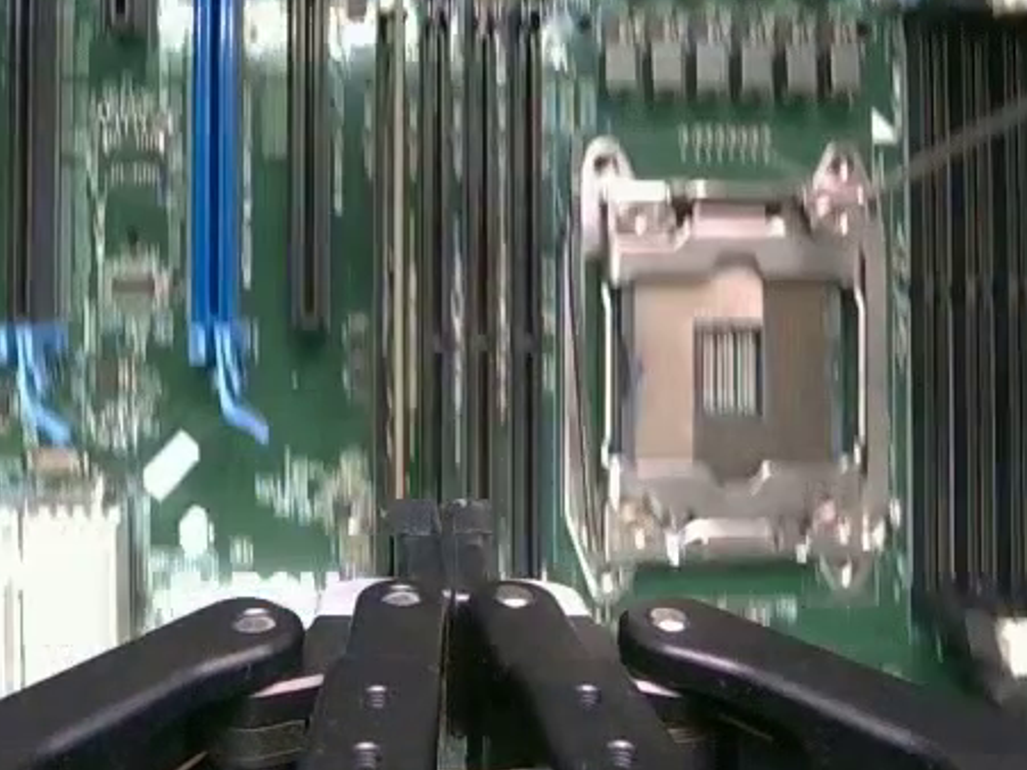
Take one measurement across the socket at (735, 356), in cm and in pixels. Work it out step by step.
Physical size ≈ 8.6 cm
Edges: (731, 182), (740, 563)
Apparent size = √((740 − 731)² + (563 − 182)²) = 381 px
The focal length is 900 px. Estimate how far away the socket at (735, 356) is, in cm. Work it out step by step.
Distance from the camera = focal length × physical size / apparent size = 900 × 8.6 / 381 = 20.3 cm
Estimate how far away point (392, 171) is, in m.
0.202
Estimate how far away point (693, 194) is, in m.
0.203
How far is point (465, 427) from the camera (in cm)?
20.1
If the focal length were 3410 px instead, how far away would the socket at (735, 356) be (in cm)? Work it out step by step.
Distance from the camera = focal length × physical size / apparent size = 3410 × 8.6 / 381 = 77.0 cm
